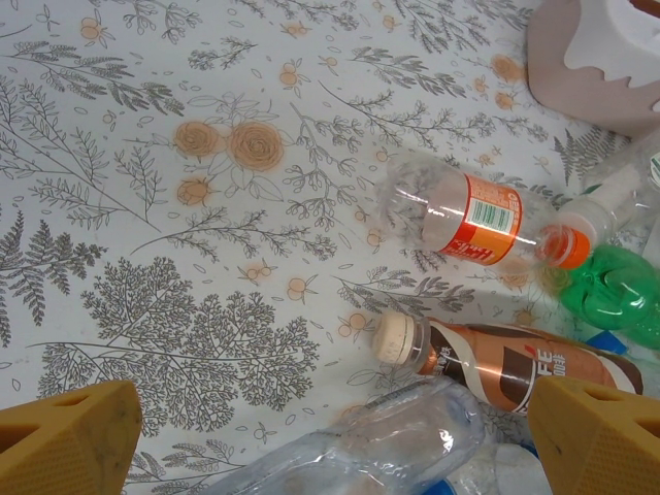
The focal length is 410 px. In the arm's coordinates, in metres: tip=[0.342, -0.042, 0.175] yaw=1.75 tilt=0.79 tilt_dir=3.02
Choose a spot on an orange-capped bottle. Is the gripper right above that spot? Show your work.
Orange-capped bottle: at (454, 211)
Where the gripper would land: (256, 384)
Gap right in the image: about 0.115 m
Gap up in the image: about 0.104 m
Image right, in the arm's axes = (cos(yaw), sin(yaw)) = (cos(1.75), sin(1.75)) = (-0.178, 0.984)
Image up, in the arm's axes = (-sin(yaw), cos(yaw)) = (-0.984, -0.178)
Move = gap right * image right + gap up * image up = 0.115 * (-0.178, 0.984) + 0.104 * (-0.984, -0.178) = (-0.123, 0.095) m
New position = tip + move = (0.342, -0.042) + (-0.123, 0.095) = (0.219, 0.053) m
Distance to move = sqrt((-0.123)^2 + 0.095^2) = 0.155 m
Lined up (within 0.02 m)? 0.155 >= 0.02, so no
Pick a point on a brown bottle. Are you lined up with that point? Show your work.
Brown bottle: at (526, 366)
Where the gripper would land: (256, 384)
Gap right in the image: about 0.155 m
Gap up in the image: about 0.009 m
Image right, in the arm's axes = (cos(yaw), sin(yaw)) = (cos(1.75), sin(1.75)) = (-0.178, 0.984)
Image up, in the arm's axes = (-sin(yaw), cos(yaw)) = (-0.984, -0.178)
Move = gap right * image right + gap up * image up = 0.155 * (-0.178, 0.984) + 0.009 * (-0.984, -0.178) = (-0.036, 0.151) m
New position = tip + move = (0.342, -0.042) + (-0.036, 0.151) = (0.306, 0.109) m
Distance to move = sqrt((-0.036)^2 + 0.151^2) = 0.155 m
Lined up (within 0.02 m)? 0.155 >= 0.02, so no
